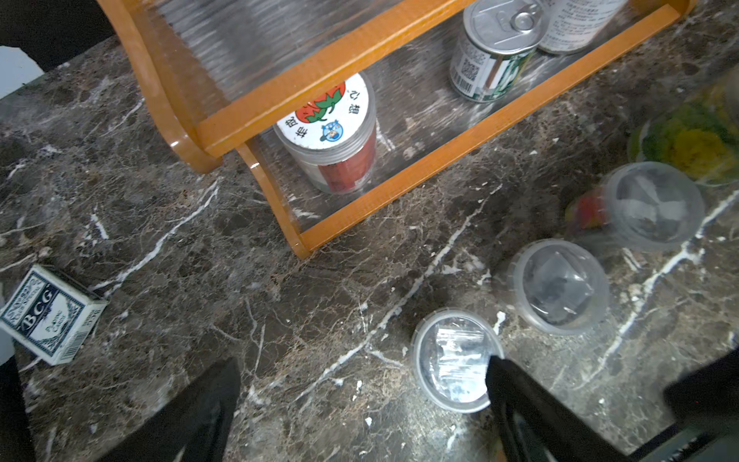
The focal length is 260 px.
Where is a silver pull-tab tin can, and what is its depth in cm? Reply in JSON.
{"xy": [504, 31], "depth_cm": 23.1}
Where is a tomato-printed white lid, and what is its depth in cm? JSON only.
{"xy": [319, 127], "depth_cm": 19.6}
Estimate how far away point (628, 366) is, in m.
0.239
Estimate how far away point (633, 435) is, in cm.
22.8
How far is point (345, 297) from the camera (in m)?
0.272
